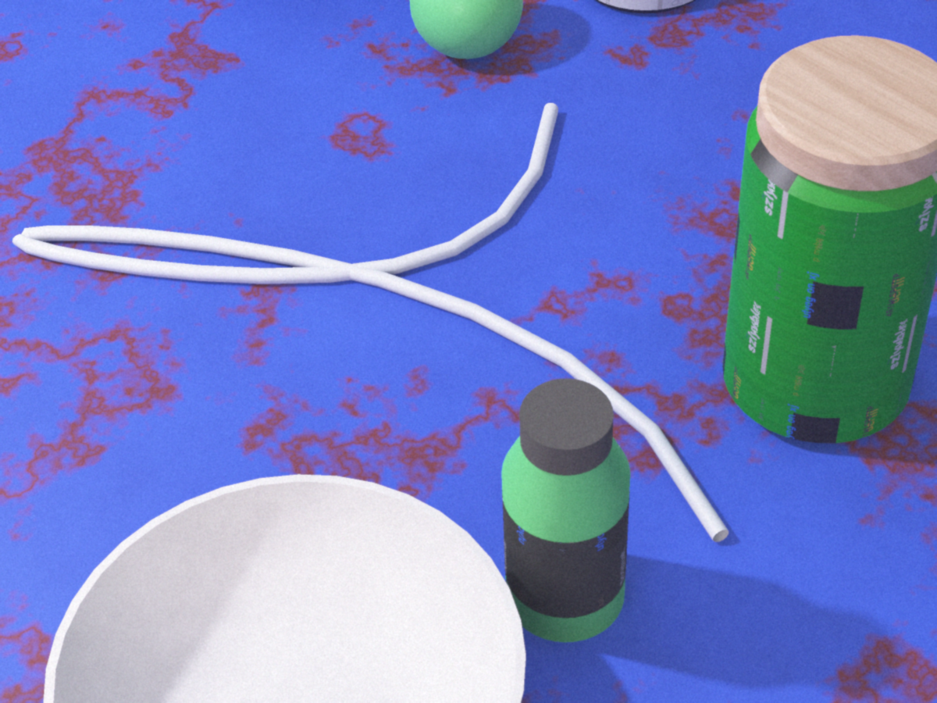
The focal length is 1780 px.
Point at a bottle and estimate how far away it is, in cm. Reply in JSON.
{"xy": [566, 512], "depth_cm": 57.4}
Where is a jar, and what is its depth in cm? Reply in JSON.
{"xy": [835, 240], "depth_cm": 59.9}
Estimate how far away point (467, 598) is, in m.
0.604
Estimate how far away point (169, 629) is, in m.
0.616
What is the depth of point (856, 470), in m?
0.673
